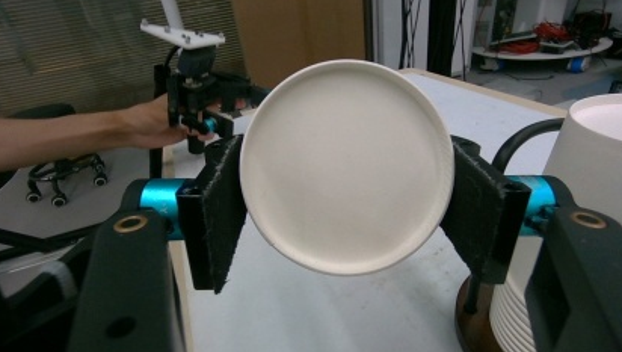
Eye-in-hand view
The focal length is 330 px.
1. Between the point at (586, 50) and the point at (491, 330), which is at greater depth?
The point at (586, 50), it's more distant.
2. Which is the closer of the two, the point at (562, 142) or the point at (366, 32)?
the point at (562, 142)
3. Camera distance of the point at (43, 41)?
It's about 2.01 meters away.
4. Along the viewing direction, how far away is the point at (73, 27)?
Approximately 2.05 meters.
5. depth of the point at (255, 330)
Approximately 0.23 meters.
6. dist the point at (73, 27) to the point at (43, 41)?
My estimate is 0.19 meters.
